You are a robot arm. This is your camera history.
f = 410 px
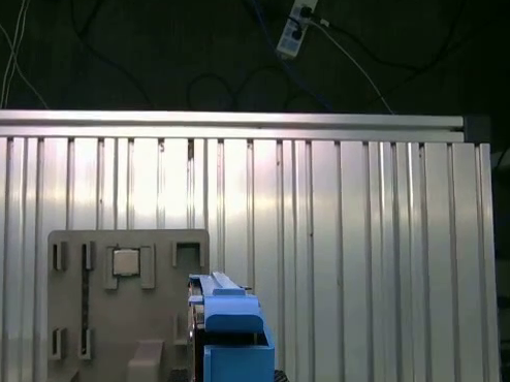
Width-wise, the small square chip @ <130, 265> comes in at 3.2 cm.
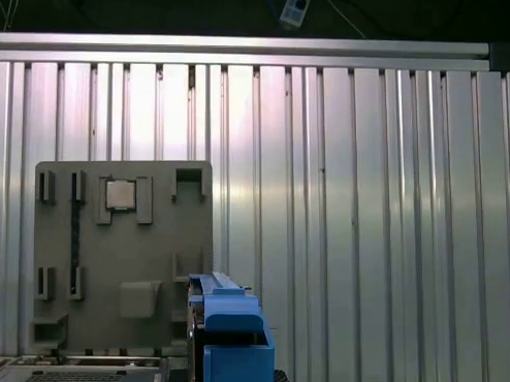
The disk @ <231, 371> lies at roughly 11.8 cm from the camera.
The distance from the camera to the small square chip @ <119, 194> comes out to 47.2 cm.
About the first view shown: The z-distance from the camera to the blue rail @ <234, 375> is 11.2 cm.
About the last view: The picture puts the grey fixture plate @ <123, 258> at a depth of 47.7 cm.
